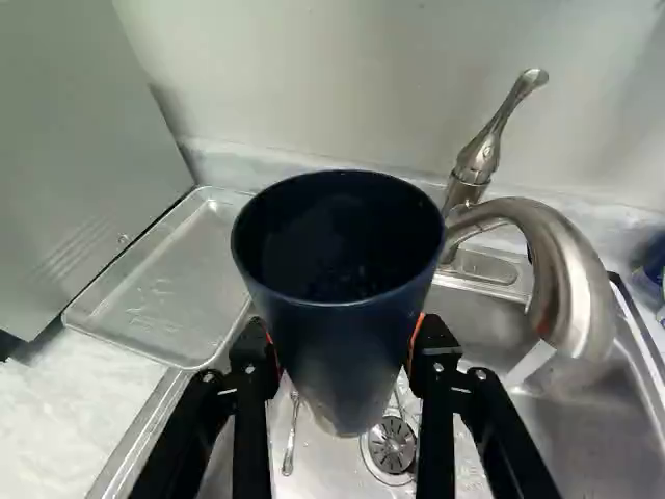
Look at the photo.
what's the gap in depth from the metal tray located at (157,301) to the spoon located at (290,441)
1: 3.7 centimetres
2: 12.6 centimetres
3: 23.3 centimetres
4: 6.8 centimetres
4
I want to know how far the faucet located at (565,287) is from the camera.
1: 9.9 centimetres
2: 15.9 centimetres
2
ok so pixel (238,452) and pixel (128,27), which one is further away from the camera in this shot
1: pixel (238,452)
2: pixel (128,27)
2
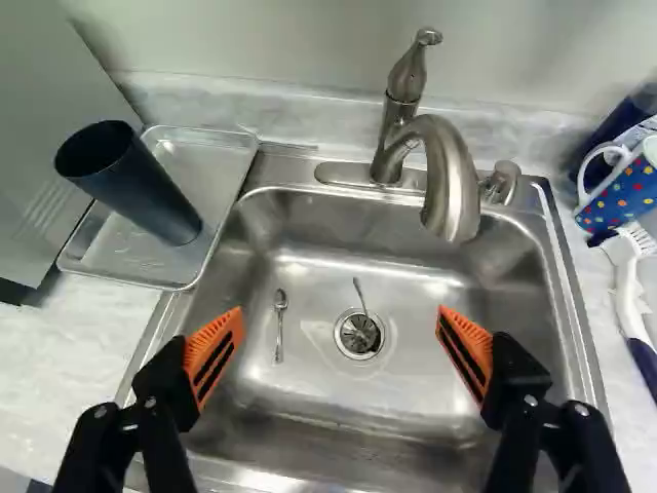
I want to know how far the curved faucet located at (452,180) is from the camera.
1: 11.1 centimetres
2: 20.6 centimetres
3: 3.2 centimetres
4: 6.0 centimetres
2
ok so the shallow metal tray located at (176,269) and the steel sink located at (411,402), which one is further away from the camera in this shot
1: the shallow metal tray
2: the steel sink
2
